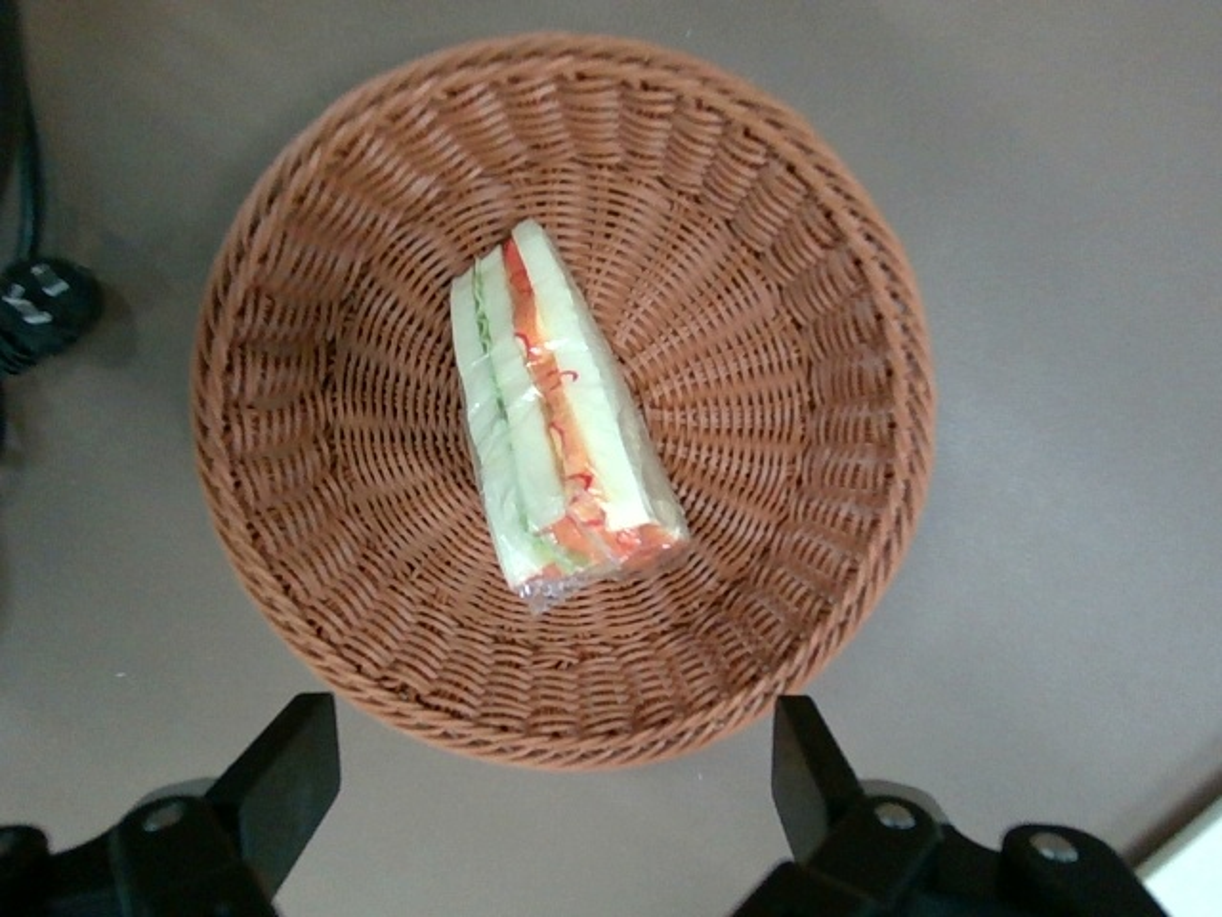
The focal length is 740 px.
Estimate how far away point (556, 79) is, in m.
0.27
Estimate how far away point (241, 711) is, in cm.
37.6
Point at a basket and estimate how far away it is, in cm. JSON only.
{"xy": [802, 249], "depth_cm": 29.6}
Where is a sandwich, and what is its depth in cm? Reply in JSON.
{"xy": [554, 430], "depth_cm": 23.4}
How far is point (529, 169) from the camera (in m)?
0.31
